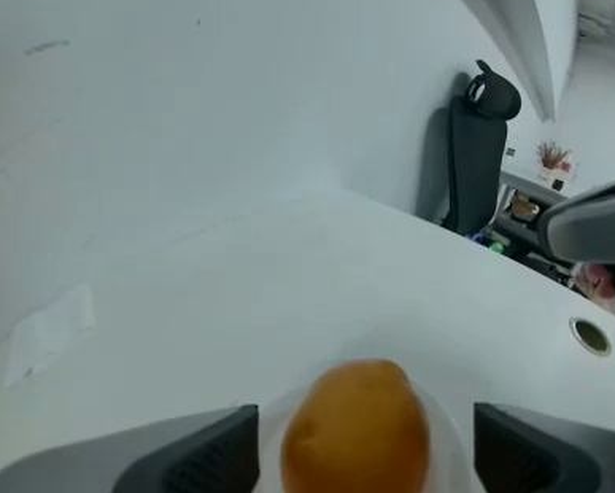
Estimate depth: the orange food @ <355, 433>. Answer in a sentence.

Its depth is about 87 millimeters.

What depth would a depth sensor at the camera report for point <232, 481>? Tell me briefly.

Estimated at 69 millimeters.

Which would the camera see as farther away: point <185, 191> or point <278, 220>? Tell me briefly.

Probably point <278, 220>.

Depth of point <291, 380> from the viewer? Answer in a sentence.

Point <291, 380> sits about 168 millimeters away.

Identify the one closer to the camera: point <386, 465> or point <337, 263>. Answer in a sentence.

Pretty sure it's point <386, 465>.

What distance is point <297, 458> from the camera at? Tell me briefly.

Maybe 76 millimeters.

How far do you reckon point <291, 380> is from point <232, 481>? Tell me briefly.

Around 102 millimeters, point to point.

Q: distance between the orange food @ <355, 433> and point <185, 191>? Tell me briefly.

Around 356 millimeters, point to point.

